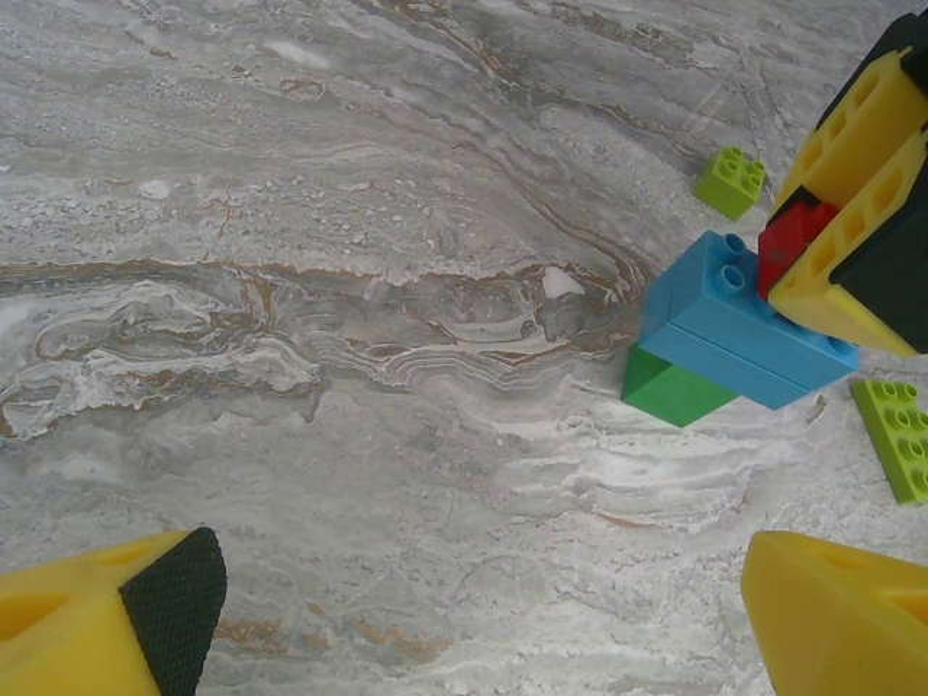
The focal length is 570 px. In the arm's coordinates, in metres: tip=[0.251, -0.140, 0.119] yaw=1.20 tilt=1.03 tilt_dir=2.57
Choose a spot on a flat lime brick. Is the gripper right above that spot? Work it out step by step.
Flat lime brick: pixel (898, 437)
Spot straight below the gripper: (375, 625)
Offset right in the picture ≈ 0.256 m
Offset up in the picture ≈ 0.092 m
Picture right, in the arm's axes = (cos(yaw), sin(yaw)) = (cos(1.20), sin(1.20)) = (0.362, 0.932)
Picture up, in the arm's axes = (-sin(yaw), cos(yaw)) = (-0.932, 0.362)
Move = offset right × picture right + offset up × picture up = 0.256 × (0.362, 0.932) + 0.092 × (-0.932, 0.362) = (0.007, 0.272) m
Goal = tip + move = (0.251, -0.140) + (0.007, 0.272) = (0.258, 0.132) m
Length of the move = √(0.007² + 0.272²) = 0.272 m
Lined up (within 0.02 m)? 0.272 ≥ 0.02, so no
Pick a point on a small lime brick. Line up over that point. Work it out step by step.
Small lime brick: pixel (728, 177)
Spot straight below the gripper: (375, 625)
Offset right in the picture ≈ 0.180 m
Offset up in the picture ≈ 0.237 m
Picture right, in the arm's axes = (cos(yaw), sin(yaw)) = (cos(1.20), sin(1.20)) = (0.362, 0.932)
Picture up, in the arm's axes = (-sin(yaw), cos(yaw)) = (-0.932, 0.362)
Move = offset right × picture right + offset up × picture up = 0.180 × (0.362, 0.932) + 0.237 × (-0.932, 0.362) = (-0.156, 0.254) m
Goal = tip + move = (0.251, -0.140) + (-0.156, 0.254) = (0.095, 0.114) m
Length of the move = √((-0.156)² + 0.254²) = 0.298 m
Lined up before the move (within 0.02 m)? 0.298 ≥ 0.02, so no
